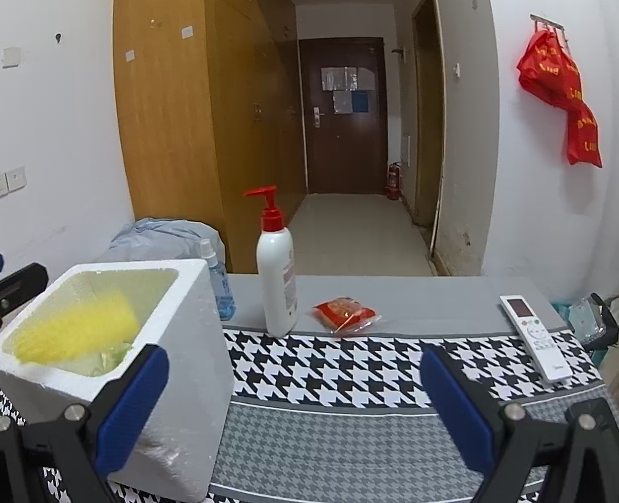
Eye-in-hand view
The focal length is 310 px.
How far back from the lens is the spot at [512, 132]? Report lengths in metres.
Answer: approx. 0.99m
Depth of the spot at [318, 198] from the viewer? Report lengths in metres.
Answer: approx. 3.76m
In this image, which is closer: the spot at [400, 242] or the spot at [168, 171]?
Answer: the spot at [168, 171]
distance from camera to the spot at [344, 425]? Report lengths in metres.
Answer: approx. 0.27m
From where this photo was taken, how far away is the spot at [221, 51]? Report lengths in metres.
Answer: approx. 1.27m
